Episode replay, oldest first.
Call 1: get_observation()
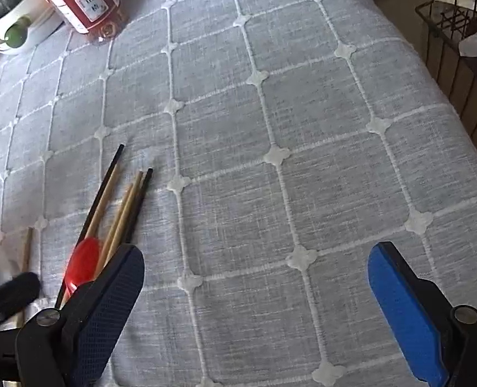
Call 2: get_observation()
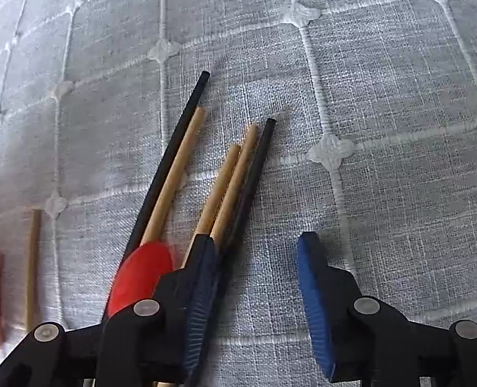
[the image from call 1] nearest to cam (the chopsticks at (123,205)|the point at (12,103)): the chopsticks at (123,205)
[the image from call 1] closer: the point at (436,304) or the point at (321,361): the point at (436,304)
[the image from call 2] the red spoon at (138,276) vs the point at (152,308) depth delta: 4.6 cm
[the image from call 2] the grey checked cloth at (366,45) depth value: 13.0 cm
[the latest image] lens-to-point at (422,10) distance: 12.4 cm
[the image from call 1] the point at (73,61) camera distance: 33.8 cm
